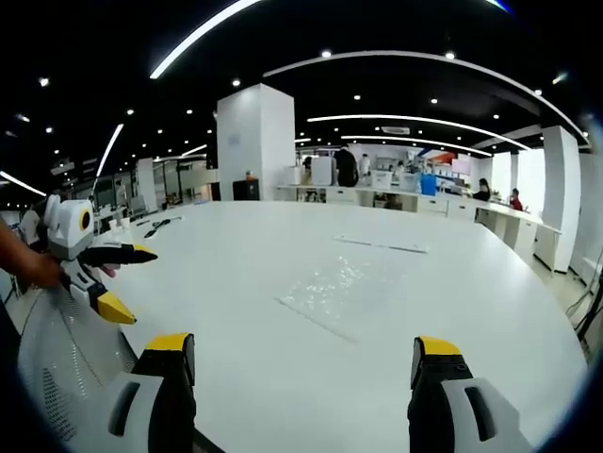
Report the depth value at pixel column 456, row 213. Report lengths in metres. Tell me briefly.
I'd estimate 2.00 m.
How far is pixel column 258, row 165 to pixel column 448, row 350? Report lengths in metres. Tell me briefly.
~3.13 m
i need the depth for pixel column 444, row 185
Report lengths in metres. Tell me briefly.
It's roughly 3.87 m from the lens.
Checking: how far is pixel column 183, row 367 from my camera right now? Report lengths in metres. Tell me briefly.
Pixel column 183, row 367 sits about 0.06 m away.
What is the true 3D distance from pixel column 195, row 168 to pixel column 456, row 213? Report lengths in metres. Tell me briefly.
roughly 6.63 m
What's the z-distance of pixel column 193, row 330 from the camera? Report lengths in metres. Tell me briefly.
Around 0.25 m.
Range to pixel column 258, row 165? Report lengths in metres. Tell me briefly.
Estimated at 2.84 m.
